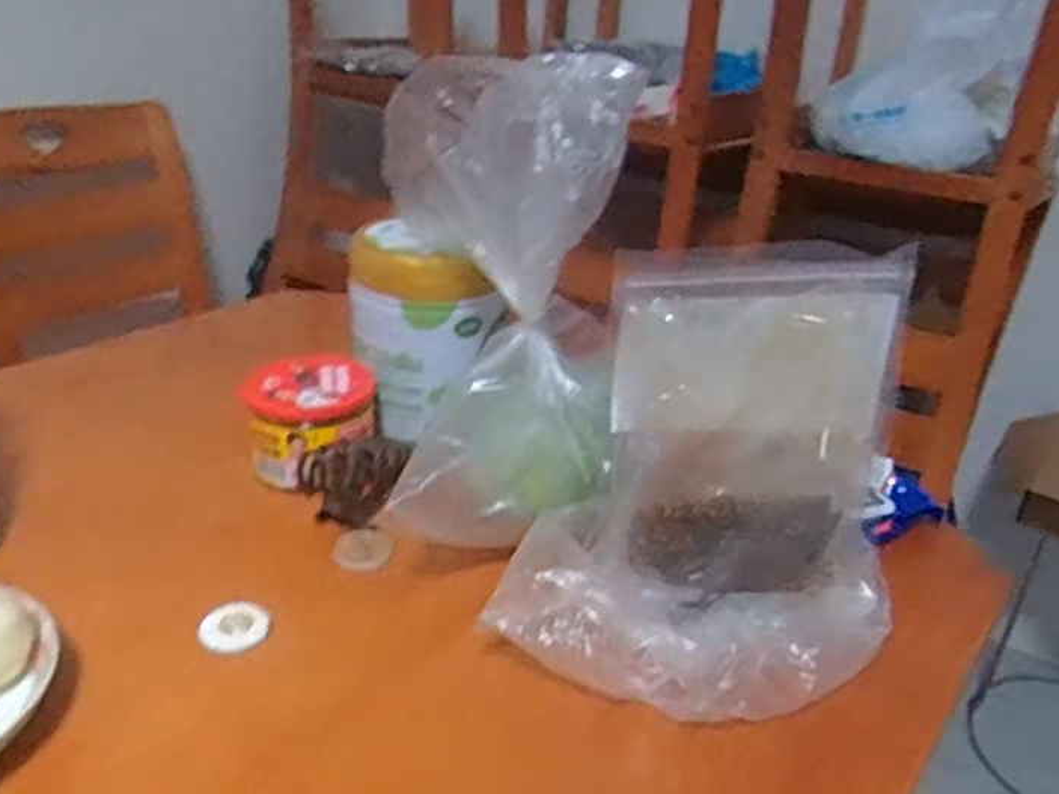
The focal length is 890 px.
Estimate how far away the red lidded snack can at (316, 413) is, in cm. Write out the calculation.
Opposite edges: (238, 396), (376, 396)
Actual size ≈ 11.3 cm
Size in pixels = 376 - 238 = 138 px
Distance from the camera = focal length * actual size / size in pixels = 890 * 11.3 / 138 = 72.9 cm
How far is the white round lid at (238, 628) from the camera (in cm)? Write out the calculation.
Opposite edges: (197, 629), (270, 629)
Actual size ≈ 4.7 cm
Size in pixels = 270 - 197 = 73 px
Distance from the camera = focal length * actual size / size in pixels = 890 * 4.7 / 73 = 57.3 cm
